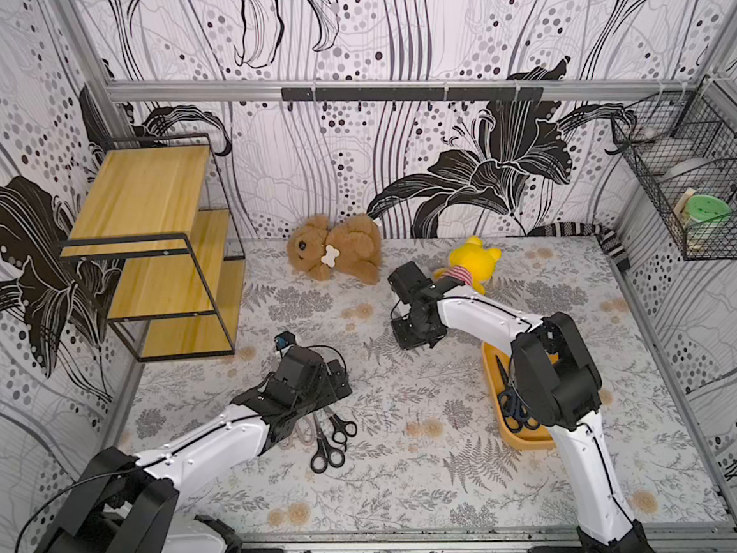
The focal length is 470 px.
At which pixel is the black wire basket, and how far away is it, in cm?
(723, 190), 82.8 cm
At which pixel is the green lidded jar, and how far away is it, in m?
(702, 207), 0.812 m
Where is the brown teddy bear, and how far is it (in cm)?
(352, 250), 108.0 cm
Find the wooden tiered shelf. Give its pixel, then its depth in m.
(163, 209), 0.808 m
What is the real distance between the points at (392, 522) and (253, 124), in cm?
84.2
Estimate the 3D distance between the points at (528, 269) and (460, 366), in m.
0.341
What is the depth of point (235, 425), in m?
0.582
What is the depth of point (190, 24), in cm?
85.3
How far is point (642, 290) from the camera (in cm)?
117.0
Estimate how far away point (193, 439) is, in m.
0.529
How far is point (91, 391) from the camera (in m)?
0.934
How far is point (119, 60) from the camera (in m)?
0.903
